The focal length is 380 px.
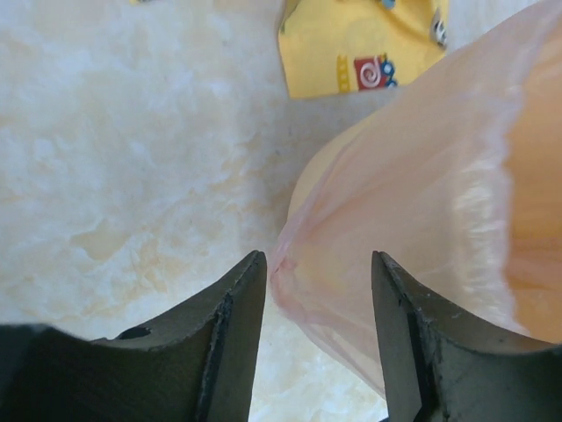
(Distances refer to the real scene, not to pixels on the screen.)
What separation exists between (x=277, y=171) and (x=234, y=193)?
4.6 centimetres

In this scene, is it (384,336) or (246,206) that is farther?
(246,206)

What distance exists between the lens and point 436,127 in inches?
5.52

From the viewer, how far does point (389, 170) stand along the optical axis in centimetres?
16.6

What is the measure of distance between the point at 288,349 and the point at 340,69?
284mm

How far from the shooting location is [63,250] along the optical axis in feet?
0.99

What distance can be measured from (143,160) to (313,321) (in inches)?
7.49

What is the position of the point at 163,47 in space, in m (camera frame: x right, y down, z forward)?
(-0.099, -0.139, 0.332)

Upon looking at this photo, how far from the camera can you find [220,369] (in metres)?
0.08

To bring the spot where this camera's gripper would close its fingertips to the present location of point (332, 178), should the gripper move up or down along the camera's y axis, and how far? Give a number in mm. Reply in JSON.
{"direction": "up", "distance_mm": 39}

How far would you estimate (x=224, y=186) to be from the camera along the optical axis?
13.57 inches

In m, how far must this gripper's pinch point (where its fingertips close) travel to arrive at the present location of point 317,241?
0.09

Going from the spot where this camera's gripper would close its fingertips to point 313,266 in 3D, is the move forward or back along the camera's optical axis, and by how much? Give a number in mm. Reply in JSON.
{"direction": "forward", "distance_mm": 92}

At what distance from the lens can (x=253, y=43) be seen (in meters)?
0.36

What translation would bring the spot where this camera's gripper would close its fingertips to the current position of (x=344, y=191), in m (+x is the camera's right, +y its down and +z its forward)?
(0.021, -0.030, 0.060)

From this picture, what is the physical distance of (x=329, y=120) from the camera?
38.3cm

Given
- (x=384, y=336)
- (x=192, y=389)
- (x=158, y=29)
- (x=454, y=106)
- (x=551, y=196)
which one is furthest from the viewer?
(x=158, y=29)

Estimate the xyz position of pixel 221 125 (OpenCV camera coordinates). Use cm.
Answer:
(-5.2, -7.7, 34.6)

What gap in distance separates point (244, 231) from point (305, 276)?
0.11 metres

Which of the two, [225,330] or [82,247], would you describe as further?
[82,247]

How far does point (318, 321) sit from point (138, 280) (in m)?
0.16

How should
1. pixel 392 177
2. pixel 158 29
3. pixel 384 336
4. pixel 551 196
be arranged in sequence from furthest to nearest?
pixel 158 29
pixel 551 196
pixel 392 177
pixel 384 336

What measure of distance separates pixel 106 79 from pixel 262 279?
25.9cm

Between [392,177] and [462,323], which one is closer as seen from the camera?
[462,323]

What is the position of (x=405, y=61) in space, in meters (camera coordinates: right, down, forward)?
(0.141, -0.169, 0.416)

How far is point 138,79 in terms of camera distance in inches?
12.78

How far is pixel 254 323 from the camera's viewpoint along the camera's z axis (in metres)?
0.12
